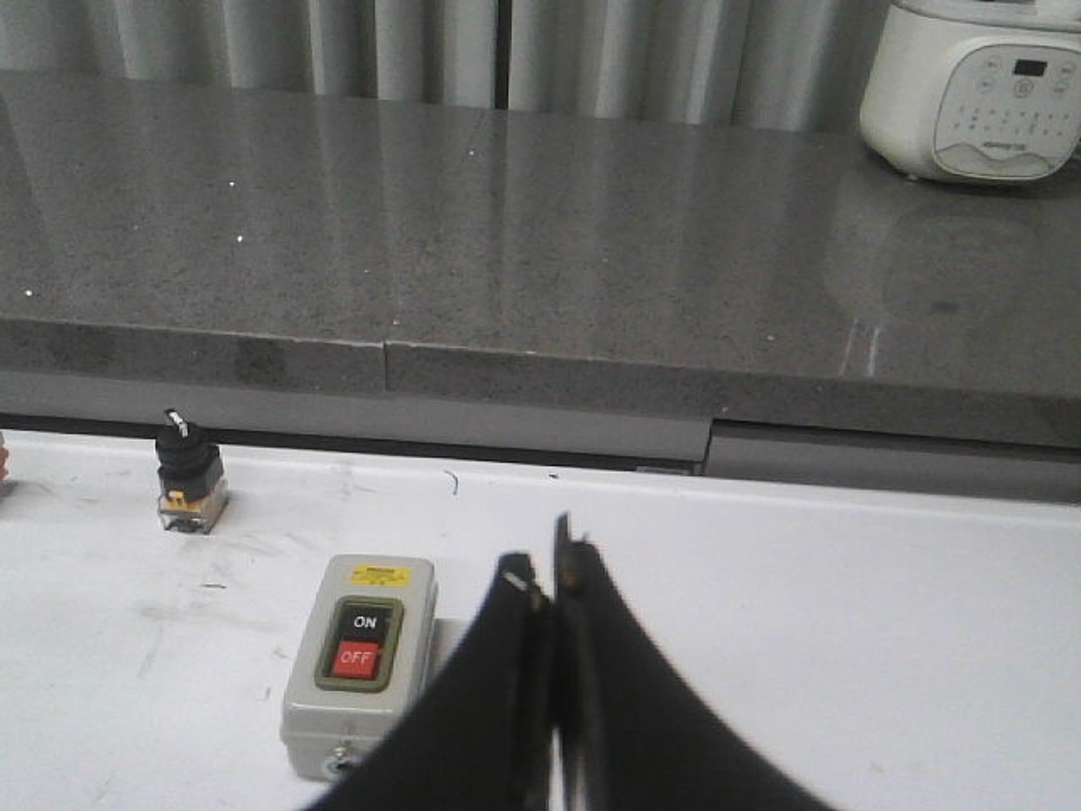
Prompt: Assuming the axes x right, y up, z forward, what is the location of the black selector switch in millimeters relative to the camera?
Response: (-204, -51, 491)

